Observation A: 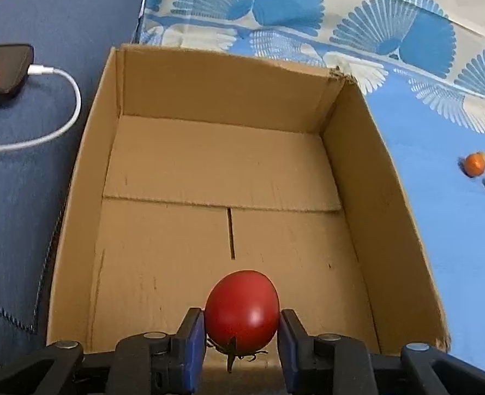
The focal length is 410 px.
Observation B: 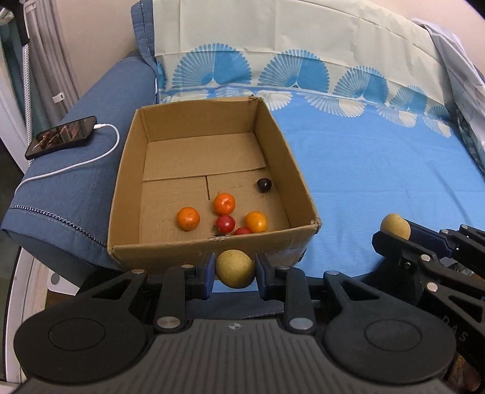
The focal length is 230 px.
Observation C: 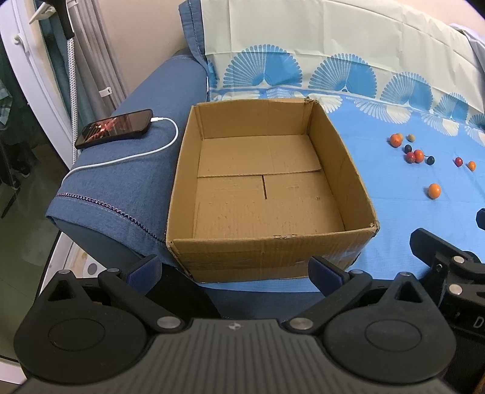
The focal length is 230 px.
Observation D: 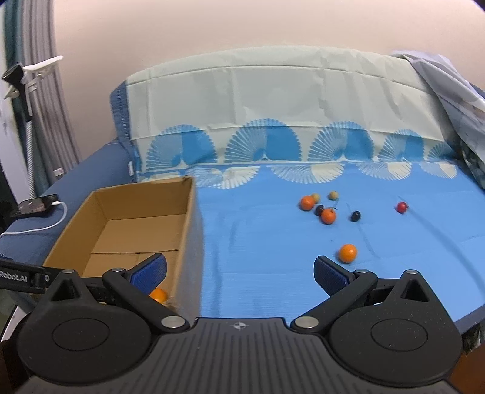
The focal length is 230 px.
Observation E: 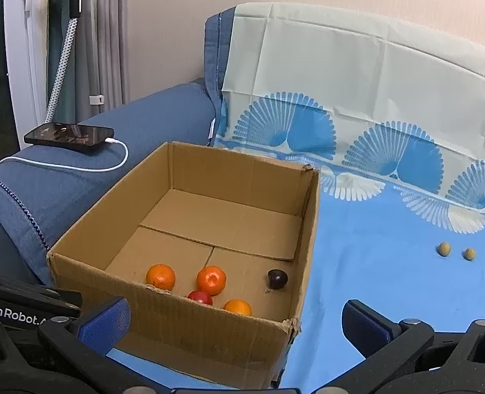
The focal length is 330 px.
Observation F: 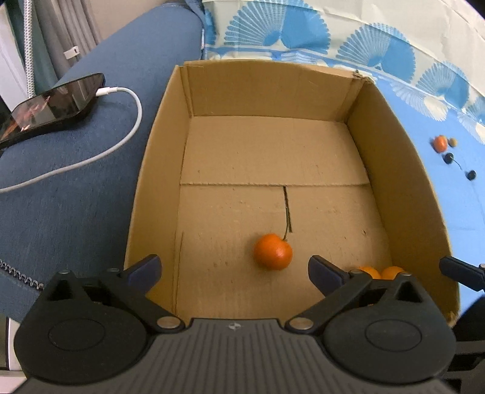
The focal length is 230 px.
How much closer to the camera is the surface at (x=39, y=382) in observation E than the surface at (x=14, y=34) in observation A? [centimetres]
30.8 cm

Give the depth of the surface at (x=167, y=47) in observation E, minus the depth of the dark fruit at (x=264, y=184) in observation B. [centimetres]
65.0 cm

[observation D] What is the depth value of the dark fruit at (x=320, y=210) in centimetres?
55.0 cm

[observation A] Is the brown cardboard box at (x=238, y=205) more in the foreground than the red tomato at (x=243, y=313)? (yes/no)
No

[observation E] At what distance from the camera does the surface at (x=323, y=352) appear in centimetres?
38.4 cm

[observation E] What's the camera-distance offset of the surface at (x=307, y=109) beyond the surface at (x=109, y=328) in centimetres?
70.6 cm

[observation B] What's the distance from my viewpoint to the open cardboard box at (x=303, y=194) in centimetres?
32.5 cm

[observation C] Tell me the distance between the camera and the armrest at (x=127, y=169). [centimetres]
32.8 cm

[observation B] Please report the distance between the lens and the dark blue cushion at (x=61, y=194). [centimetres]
26.8 cm

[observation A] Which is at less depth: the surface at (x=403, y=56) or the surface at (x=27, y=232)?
The surface at (x=27, y=232)

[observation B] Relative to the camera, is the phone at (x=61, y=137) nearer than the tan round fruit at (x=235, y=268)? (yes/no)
No

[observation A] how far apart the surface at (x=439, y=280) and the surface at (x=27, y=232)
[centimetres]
45.7 cm

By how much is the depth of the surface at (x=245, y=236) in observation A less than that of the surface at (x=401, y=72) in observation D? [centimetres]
21.3 cm

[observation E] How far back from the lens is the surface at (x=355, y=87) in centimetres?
75.9 cm

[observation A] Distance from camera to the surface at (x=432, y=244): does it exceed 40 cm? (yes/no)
Yes

